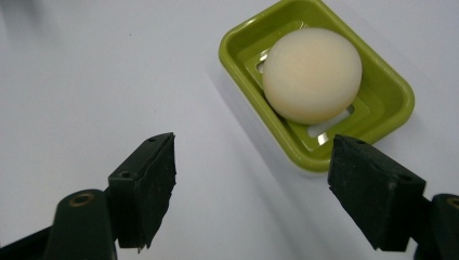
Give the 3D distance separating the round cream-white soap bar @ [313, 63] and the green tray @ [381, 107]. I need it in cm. around 6.8 centimeters
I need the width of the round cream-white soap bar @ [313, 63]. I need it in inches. around 2.4 inches
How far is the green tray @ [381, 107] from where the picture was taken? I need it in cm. around 17.1 centimeters
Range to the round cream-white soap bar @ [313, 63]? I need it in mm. around 149 millimeters
